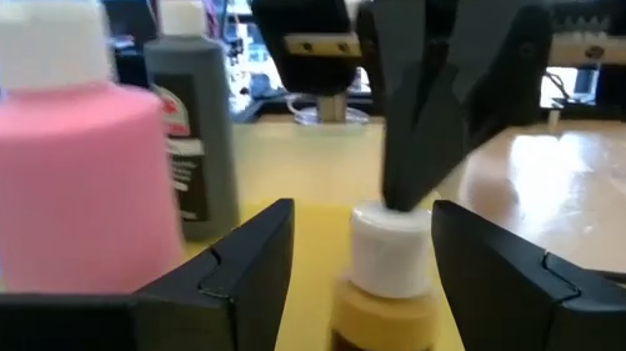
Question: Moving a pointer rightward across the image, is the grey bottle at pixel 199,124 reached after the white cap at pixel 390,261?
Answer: no

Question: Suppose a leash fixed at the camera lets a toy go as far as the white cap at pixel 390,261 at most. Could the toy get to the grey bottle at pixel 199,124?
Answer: no

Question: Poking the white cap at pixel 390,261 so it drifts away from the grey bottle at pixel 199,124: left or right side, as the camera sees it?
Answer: left

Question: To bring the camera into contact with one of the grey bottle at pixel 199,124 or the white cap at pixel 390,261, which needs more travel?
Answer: the grey bottle

